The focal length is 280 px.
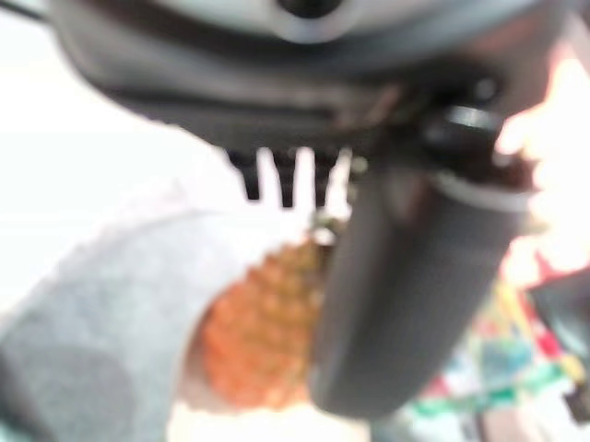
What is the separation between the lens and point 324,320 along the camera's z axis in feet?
0.26

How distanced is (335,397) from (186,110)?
8.9 cm

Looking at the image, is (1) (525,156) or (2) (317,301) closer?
(1) (525,156)

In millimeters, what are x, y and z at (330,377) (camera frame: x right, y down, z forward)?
(7, 44, 84)

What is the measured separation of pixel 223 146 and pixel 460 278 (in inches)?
2.44

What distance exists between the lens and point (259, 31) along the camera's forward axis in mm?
41

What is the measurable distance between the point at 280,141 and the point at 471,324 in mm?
60

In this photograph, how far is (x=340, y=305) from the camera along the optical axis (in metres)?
0.07

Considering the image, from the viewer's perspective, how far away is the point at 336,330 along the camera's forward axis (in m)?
0.07

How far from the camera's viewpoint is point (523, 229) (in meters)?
0.05

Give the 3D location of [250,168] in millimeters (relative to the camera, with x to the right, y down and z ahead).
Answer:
(-29, -31, 137)

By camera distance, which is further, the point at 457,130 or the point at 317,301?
the point at 317,301

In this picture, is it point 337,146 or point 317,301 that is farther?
point 317,301

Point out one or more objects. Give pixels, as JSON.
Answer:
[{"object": "pineapple", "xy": [264, 332]}]

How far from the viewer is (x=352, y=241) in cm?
6.3

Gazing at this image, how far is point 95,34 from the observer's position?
0.04 m

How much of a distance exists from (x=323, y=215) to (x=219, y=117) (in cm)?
10.9

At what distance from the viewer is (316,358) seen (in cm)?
8.8
